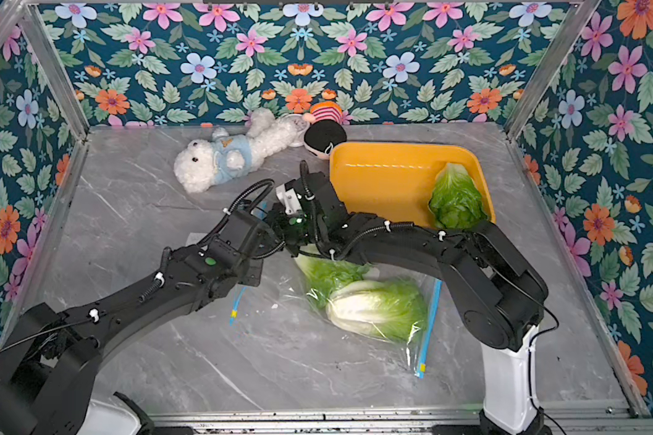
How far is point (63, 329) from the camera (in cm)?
46.2
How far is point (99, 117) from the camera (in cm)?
124.6
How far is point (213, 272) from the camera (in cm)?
61.2
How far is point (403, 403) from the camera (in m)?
0.805
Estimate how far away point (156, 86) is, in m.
1.160
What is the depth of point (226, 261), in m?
0.672
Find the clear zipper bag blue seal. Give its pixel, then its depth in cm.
(391, 307), 82.3 cm
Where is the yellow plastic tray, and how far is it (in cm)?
(390, 178), 110.8 cm
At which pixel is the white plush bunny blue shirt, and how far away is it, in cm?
(199, 165), 104.5 cm
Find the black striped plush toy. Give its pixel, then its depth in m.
(325, 128), 1.134 m
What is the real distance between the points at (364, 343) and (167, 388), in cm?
37.6
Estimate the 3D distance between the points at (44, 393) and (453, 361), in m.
0.712
